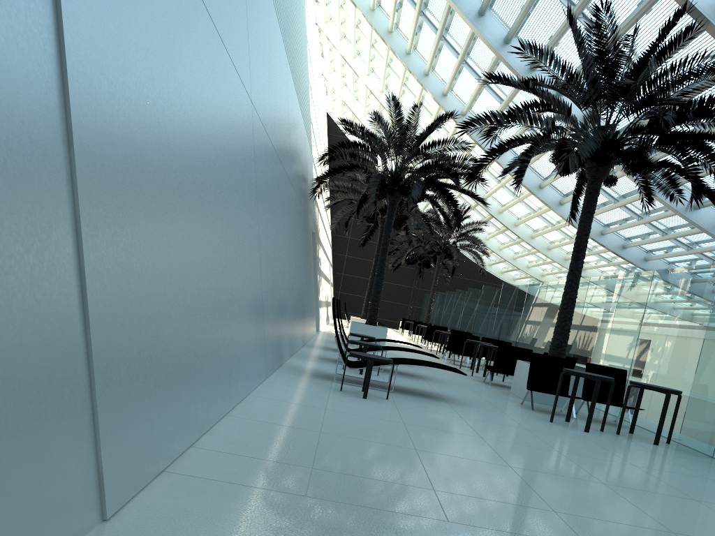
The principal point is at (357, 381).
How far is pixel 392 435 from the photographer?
5539mm

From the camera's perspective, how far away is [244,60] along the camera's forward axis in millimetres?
6699

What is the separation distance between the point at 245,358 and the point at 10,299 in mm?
4163

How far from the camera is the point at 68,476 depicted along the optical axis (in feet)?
7.57

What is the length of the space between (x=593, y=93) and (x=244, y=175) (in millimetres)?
7051

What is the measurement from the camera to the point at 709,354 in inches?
310

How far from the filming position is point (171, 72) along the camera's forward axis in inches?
151

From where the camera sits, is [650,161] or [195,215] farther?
[650,161]

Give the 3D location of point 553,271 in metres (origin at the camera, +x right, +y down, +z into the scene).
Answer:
(10.66, -5.99, 33.13)

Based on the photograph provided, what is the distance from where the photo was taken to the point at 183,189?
158 inches

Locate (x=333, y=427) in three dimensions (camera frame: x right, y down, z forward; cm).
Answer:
(-21, 41, 542)

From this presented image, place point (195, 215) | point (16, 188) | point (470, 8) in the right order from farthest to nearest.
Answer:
point (470, 8) > point (195, 215) > point (16, 188)

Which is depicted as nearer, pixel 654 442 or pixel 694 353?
pixel 654 442

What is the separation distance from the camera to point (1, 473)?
1.87m

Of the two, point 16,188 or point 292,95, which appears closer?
point 16,188

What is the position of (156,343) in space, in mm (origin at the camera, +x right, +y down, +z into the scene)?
(-1103, -206, 3334)

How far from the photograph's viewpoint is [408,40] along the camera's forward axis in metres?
20.6

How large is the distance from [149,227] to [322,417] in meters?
2.86

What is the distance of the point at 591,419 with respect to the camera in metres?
8.18

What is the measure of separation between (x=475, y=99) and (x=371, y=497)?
20.0 meters

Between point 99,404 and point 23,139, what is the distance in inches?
41.1

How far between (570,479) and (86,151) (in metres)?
4.30

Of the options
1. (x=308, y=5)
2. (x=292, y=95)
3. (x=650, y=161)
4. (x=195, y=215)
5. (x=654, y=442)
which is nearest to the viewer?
(x=195, y=215)
